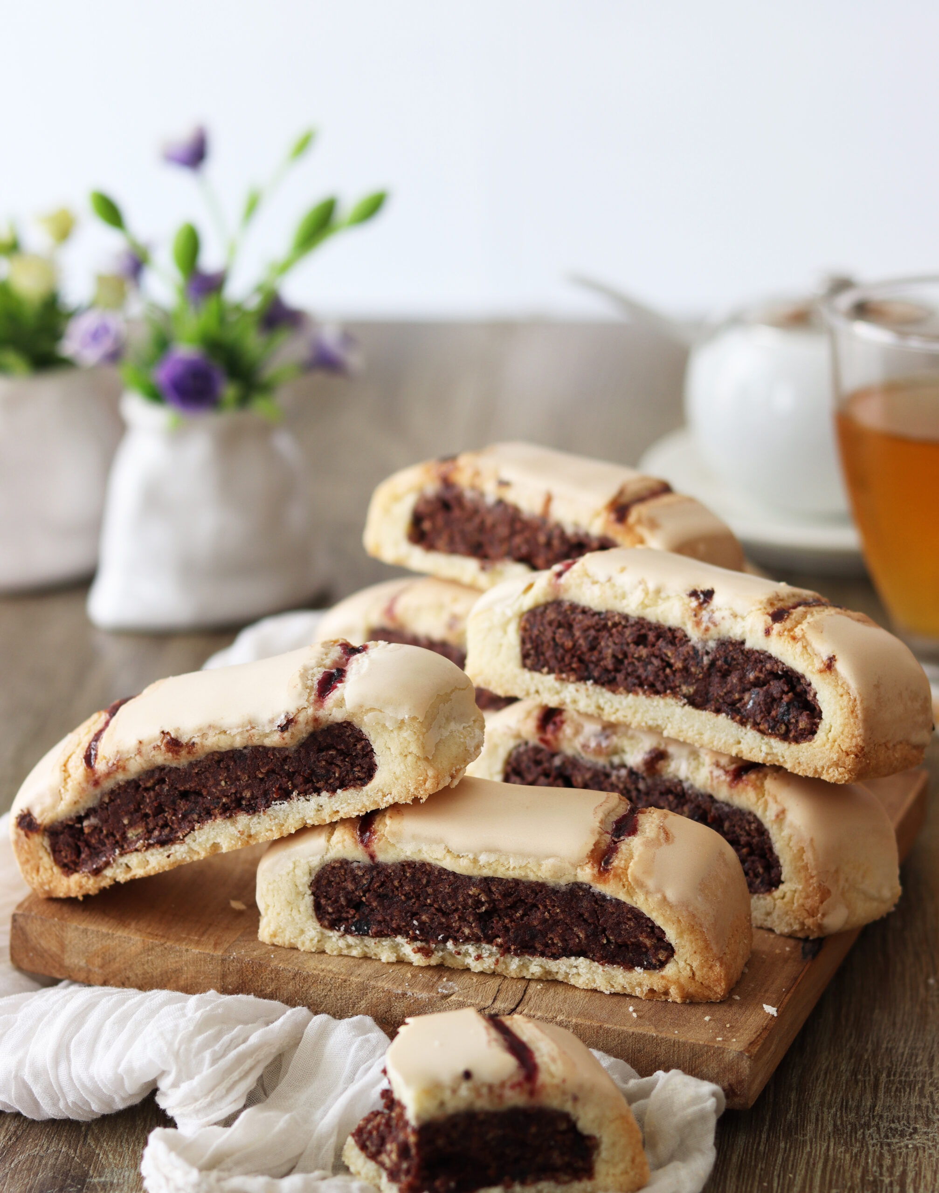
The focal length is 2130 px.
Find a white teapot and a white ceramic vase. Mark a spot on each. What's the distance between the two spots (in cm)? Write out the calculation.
White teapot: pixel (769, 406), depth ≈ 60.7 cm
White ceramic vase: pixel (201, 522), depth ≈ 59.8 cm
Difference across the image ≈ 16.4 cm
Depth difference = 60.7 - 59.8 = 0.9 cm
Distance = sqrt(difference across the image^2 + depth difference^2) = sqrt(16.4^2 + 0.9^2) = 16.4 cm
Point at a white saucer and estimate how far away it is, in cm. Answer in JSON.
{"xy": [756, 518], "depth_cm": 62.1}
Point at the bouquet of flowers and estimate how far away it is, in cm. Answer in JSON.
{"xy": [218, 321], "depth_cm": 58.5}
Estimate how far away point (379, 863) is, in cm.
44.5
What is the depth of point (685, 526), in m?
0.495
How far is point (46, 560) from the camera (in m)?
0.631
